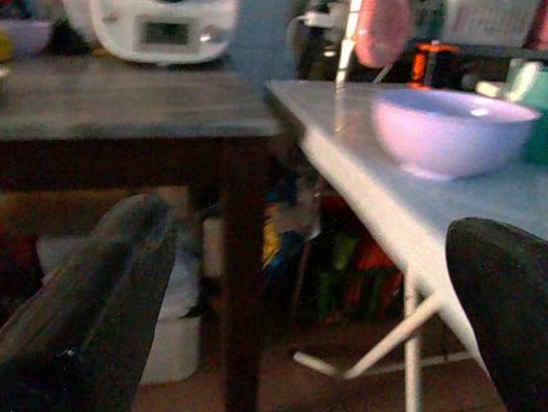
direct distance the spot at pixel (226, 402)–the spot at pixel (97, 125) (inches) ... 21.8
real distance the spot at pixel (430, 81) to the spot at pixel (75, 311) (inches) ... 33.2
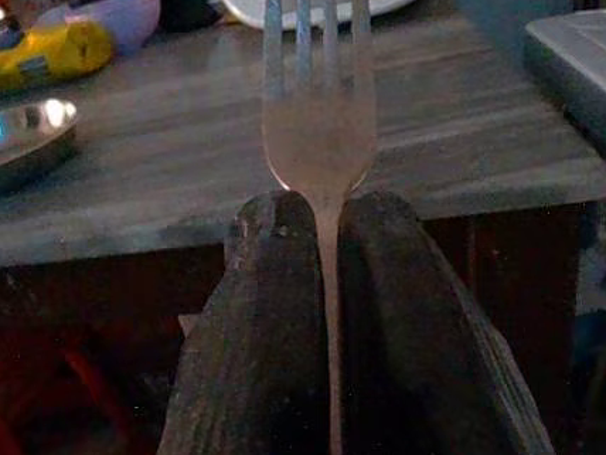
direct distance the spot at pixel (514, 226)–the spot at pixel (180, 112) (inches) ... 11.9
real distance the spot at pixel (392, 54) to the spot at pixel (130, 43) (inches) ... 16.1
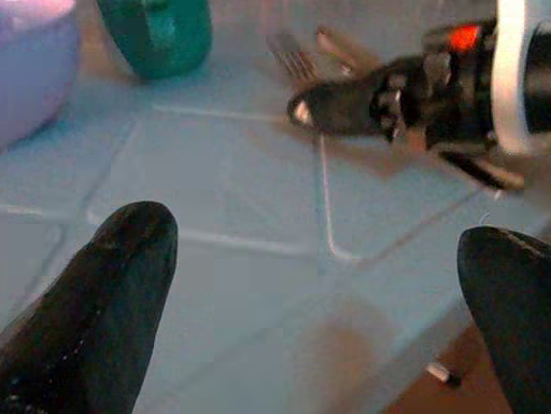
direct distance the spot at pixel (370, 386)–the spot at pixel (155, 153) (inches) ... 6.2
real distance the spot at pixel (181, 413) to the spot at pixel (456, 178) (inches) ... 6.2
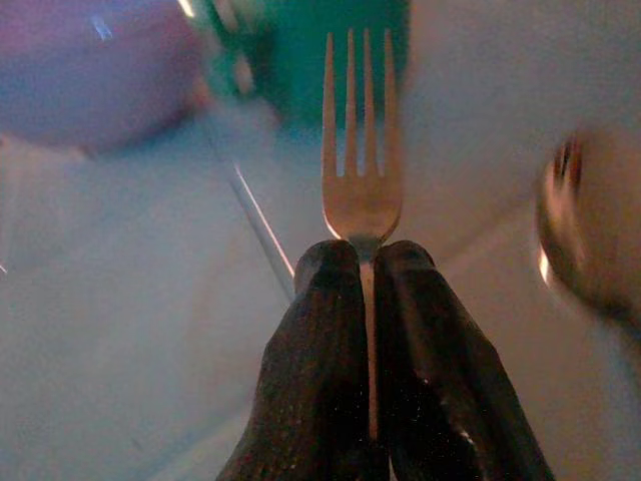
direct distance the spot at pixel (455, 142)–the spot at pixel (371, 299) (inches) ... 4.3
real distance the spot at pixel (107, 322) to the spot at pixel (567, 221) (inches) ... 6.0
